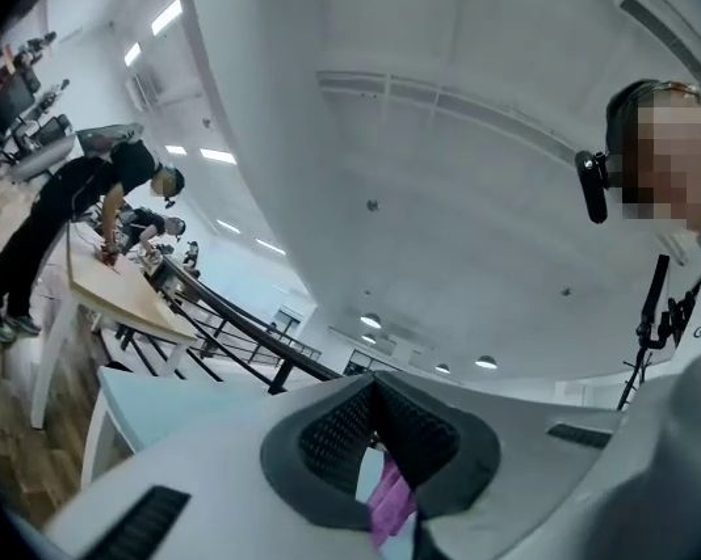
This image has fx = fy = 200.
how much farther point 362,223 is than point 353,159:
1.06 meters
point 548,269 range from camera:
2.26 meters
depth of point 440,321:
5.05 meters
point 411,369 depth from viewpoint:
6.60 meters
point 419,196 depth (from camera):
2.70 meters
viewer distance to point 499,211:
2.17 meters
